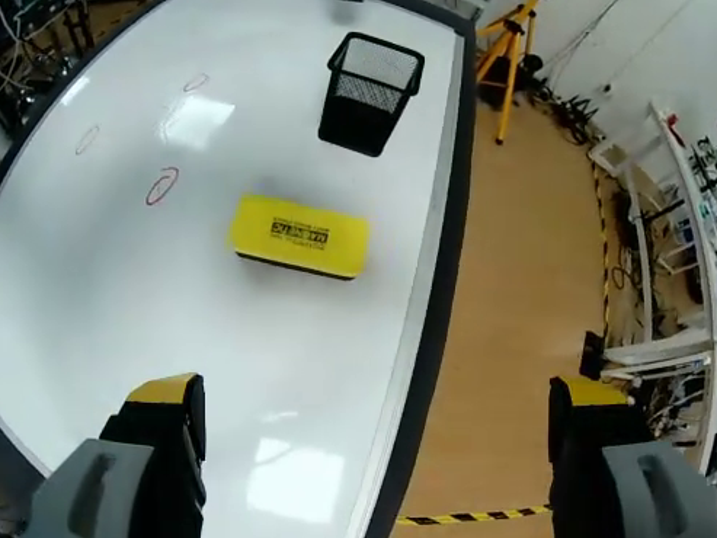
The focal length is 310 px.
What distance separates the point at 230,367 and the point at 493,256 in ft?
4.105

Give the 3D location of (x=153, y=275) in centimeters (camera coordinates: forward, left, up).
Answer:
(22.5, 18.0, -0.9)

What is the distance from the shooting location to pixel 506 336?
116.3 centimetres

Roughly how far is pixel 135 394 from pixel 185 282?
0.183 m

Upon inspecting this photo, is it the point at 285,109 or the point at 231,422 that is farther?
the point at 285,109

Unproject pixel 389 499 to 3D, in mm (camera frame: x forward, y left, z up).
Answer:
(215, -23, -206)

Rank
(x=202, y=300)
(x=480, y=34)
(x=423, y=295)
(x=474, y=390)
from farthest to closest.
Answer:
(x=480, y=34), (x=474, y=390), (x=423, y=295), (x=202, y=300)

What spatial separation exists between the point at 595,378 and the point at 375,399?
5.325 feet

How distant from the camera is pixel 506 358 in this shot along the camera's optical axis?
113.5cm

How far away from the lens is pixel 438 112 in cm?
35.4

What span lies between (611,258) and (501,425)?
4.381 feet

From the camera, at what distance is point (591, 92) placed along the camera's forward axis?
5.479 ft

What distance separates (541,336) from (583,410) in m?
1.405

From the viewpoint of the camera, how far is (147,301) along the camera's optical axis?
0.218 metres

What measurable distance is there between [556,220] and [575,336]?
645mm

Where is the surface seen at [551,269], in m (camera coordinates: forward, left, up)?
(1.318, -0.965, -0.018)

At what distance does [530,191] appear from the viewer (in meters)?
1.434

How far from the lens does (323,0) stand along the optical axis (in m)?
0.398

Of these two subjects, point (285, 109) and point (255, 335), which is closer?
point (255, 335)

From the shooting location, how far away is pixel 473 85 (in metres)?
0.398

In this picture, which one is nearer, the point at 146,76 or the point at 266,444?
the point at 266,444

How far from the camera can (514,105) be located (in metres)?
1.653

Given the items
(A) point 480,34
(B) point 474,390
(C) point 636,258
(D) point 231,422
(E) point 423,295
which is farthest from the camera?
(C) point 636,258
